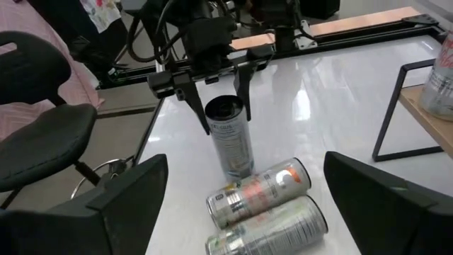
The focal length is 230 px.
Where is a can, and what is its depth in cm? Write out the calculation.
Location: (224, 109)
Opposite edges: (214, 142), (249, 131)
Apparent size = sqrt((249 - 214)^2 + (142 - 131)^2) = 37 px
Physical size: about 5.2 cm
Depth = focal length * physical size / apparent size = 230 * 5.2 / 37 = 32.3 cm
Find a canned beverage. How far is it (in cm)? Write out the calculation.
Location: (260, 192)
Opposite edges: (210, 213), (307, 172)
Apparent size = sqrt((307 - 210)^2 + (213 - 172)^2) = 105 px
Physical size: about 15.3 cm
Depth = focal length * physical size / apparent size = 230 * 15.3 / 105 = 33.5 cm
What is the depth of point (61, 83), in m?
1.05
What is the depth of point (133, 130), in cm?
192.3
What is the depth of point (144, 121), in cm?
197.6
